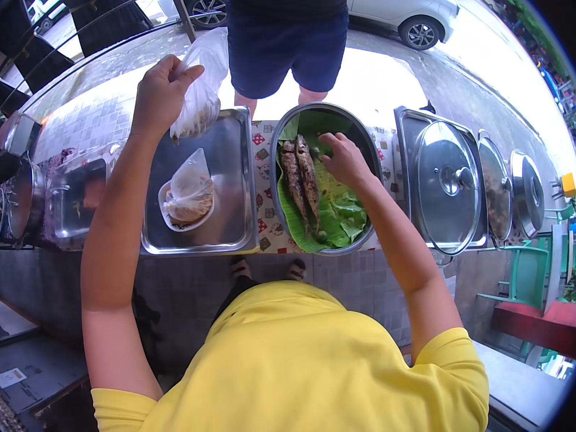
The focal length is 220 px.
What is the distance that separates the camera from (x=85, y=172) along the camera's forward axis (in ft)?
1.506

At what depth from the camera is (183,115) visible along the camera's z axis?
245 millimetres

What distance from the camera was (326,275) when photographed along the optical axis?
4.387 feet

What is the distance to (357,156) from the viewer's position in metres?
0.377

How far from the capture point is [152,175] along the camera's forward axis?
418 mm

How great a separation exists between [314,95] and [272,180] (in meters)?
0.575

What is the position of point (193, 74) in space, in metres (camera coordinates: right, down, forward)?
(-0.112, -0.179, 0.218)

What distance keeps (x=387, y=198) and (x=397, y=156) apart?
0.819 ft

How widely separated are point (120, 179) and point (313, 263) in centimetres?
125.4

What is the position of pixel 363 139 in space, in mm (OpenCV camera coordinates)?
(186, -186, 499)

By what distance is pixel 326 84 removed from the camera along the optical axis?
74.9 centimetres

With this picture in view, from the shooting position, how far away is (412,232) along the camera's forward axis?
1.011 feet

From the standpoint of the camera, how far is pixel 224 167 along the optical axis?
564 mm

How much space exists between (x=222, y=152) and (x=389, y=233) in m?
0.448

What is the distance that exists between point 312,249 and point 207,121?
297mm

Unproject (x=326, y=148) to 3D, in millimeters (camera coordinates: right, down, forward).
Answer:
(82, -140, 440)

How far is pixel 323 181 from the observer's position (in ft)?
1.660

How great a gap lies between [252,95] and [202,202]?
0.455m
